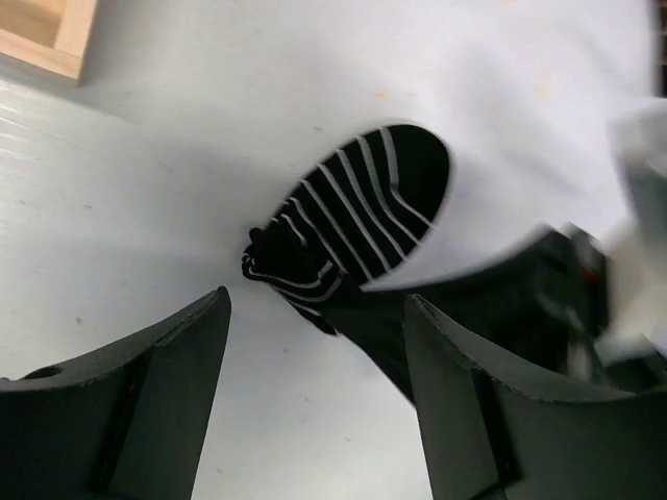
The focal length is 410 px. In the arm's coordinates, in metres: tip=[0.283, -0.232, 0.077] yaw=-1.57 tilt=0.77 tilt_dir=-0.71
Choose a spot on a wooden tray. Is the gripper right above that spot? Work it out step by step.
Wooden tray: pixel (45, 33)
Spot straight below the gripper: (245, 248)
Offset right in the image ≈ -0.069 m
Offset up in the image ≈ 0.091 m
Image right, in the arm's axes = (cos(yaw), sin(yaw)) = (cos(-1.57), sin(-1.57)) = (0.001, -1.000)
Image up, in the arm's axes = (-sin(yaw), cos(yaw)) = (1.000, 0.001)
Move = offset right · image right + offset up · image up = -0.069 · (0.001, -1.000) + 0.091 · (1.000, 0.001) = (0.091, 0.069) m
Target = tip + move = (0.283, -0.232) + (0.091, 0.069) = (0.374, -0.163) m
Distance to move = √(0.091² + 0.069²) = 0.114 m
Lined up (within 0.02 m)? 0.114 ≥ 0.02, so no
